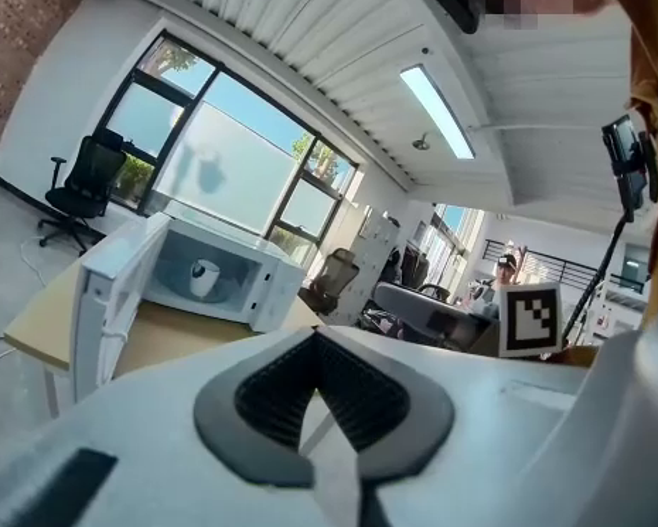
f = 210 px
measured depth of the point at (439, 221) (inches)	180.4
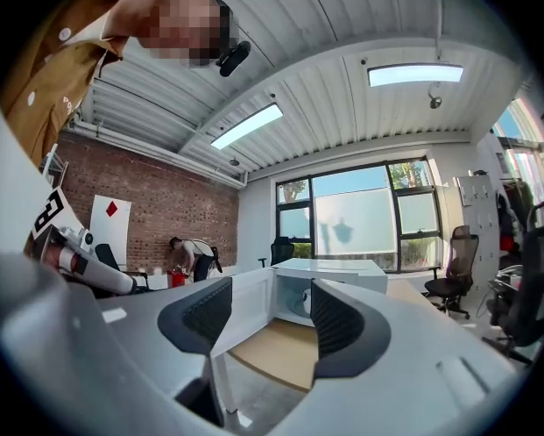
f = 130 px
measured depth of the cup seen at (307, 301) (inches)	19.1
